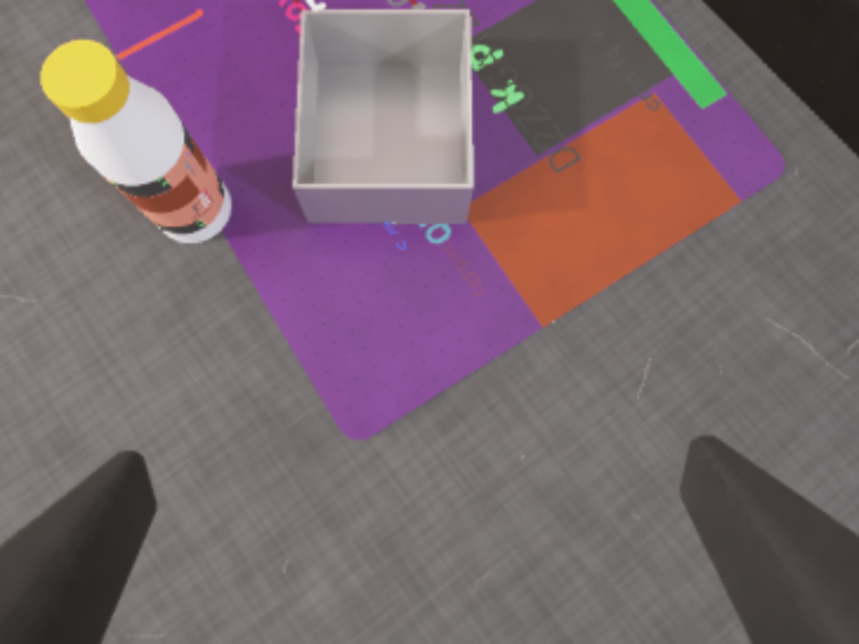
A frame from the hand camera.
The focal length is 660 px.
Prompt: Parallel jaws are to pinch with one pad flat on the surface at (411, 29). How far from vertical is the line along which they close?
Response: Approx. 90 degrees

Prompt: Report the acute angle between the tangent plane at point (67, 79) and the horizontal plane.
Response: Approx. 0 degrees

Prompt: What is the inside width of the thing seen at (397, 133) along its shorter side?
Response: Approx. 9.0cm

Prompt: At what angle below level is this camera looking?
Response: Approx. 78 degrees

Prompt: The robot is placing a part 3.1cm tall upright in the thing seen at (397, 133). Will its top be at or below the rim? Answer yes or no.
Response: Yes

